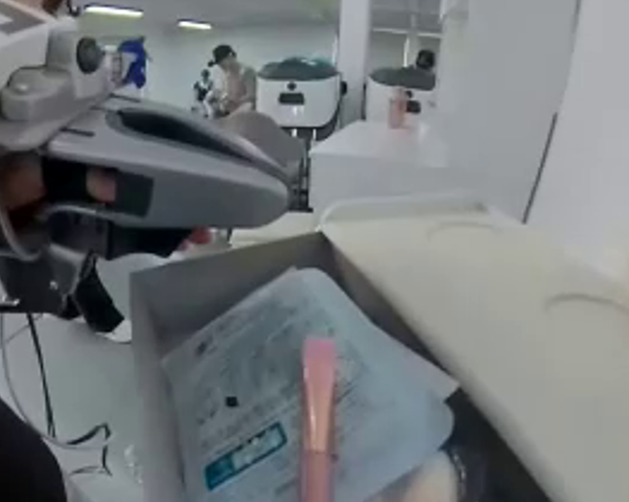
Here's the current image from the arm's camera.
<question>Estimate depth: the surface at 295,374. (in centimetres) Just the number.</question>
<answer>15.7</answer>
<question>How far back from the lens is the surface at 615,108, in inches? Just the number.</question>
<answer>21.5</answer>
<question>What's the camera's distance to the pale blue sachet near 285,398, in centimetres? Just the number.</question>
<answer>15.0</answer>
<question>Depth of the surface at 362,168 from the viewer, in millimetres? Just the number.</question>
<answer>1030</answer>
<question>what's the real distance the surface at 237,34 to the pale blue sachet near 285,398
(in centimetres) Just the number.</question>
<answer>400.7</answer>
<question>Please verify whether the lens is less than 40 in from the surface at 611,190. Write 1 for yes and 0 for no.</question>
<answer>1</answer>
